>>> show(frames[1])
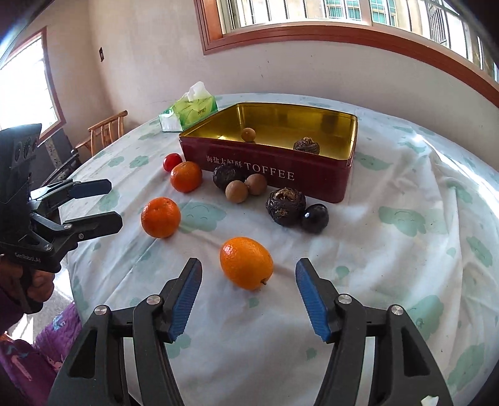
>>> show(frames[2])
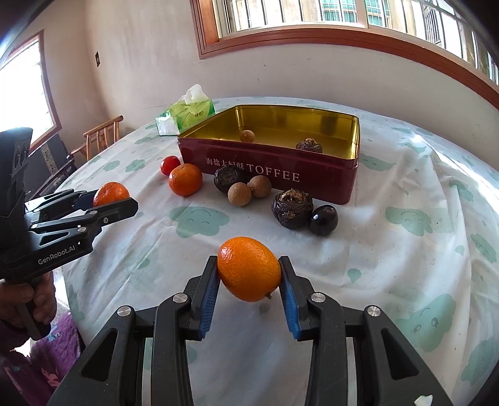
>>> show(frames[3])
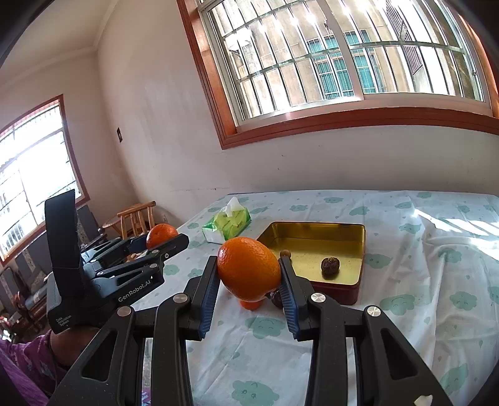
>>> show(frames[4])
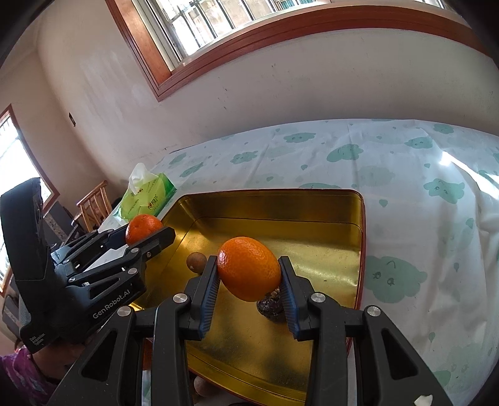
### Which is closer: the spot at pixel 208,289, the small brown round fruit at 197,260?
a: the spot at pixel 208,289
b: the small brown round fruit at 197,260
a

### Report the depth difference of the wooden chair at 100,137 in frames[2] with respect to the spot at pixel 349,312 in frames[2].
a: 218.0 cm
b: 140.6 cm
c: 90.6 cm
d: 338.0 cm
c

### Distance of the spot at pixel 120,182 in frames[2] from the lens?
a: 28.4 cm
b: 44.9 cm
a

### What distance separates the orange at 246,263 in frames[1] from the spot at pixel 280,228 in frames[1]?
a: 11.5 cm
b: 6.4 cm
b

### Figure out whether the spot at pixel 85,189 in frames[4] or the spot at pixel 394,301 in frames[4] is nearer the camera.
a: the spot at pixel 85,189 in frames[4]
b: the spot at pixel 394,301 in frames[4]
b

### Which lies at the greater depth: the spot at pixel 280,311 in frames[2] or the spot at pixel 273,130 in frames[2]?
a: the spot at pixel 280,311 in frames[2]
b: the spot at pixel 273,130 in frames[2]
b

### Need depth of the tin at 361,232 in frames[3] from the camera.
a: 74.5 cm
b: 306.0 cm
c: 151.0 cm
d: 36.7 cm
d

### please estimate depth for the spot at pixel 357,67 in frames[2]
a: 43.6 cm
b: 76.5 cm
a

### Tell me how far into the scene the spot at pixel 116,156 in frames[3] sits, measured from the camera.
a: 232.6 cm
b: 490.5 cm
a

